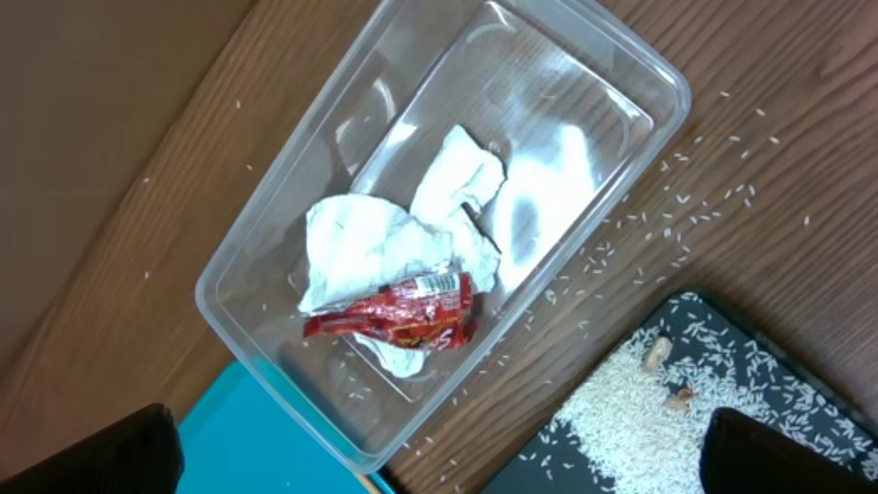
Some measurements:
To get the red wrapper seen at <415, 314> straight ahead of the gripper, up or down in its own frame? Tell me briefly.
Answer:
The gripper should go down.
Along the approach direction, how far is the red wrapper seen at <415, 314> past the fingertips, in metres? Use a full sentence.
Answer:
The fingertips would draw even with the red wrapper seen at <415, 314> after a forward move of 0.280 metres.
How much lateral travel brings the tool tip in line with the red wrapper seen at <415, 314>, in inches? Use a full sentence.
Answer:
Compared with the fingertips, the red wrapper seen at <415, 314> sits off to the side by 0.8 inches to the left.
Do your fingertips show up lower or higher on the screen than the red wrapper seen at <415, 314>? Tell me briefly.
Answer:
In the image, the fingertips appear lower than the red wrapper seen at <415, 314>.
